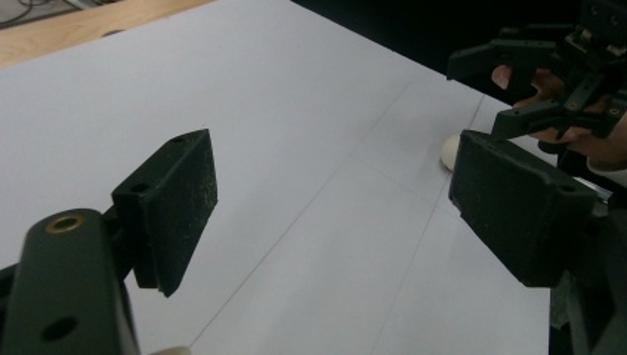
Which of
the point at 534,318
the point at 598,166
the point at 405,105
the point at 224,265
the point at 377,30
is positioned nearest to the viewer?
the point at 224,265

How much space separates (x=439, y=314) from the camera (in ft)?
0.733

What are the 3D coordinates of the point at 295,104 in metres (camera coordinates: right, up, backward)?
(-0.020, 0.080, -0.349)

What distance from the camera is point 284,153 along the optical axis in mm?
296

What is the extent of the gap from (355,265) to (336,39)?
0.363 m

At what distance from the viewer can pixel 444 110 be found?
40.8 centimetres

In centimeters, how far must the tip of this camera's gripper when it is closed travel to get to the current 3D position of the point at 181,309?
14.2

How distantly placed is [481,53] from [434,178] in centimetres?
11.9

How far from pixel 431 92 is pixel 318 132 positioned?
0.199 m

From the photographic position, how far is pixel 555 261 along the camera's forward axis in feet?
0.200

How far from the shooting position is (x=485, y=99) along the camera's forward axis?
1.472ft

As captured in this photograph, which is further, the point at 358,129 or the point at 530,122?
the point at 358,129

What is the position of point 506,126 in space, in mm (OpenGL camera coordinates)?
(140, 37, -231)

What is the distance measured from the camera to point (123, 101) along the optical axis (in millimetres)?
294

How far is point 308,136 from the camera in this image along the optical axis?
31.9 cm

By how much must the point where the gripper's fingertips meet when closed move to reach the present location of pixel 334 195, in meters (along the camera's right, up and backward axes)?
(0.014, -0.020, -0.167)

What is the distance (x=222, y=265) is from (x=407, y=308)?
130mm

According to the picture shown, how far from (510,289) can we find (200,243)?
239 mm

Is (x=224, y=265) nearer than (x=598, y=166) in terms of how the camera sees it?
Yes

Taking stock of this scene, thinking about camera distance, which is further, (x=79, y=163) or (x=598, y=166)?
(x=598, y=166)

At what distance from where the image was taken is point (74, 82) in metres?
0.296

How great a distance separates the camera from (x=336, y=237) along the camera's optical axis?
24.8 cm

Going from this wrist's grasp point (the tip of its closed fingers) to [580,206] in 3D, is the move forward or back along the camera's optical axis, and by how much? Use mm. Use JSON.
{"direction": "back", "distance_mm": 53}

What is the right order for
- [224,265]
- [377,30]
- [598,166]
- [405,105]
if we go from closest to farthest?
1. [224,265]
2. [598,166]
3. [405,105]
4. [377,30]

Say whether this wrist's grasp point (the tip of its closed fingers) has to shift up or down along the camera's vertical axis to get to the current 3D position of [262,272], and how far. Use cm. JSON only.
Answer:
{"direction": "down", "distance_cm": 6.9}

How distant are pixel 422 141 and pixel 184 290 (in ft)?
0.910

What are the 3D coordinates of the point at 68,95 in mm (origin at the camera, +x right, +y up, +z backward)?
(-218, 73, -283)
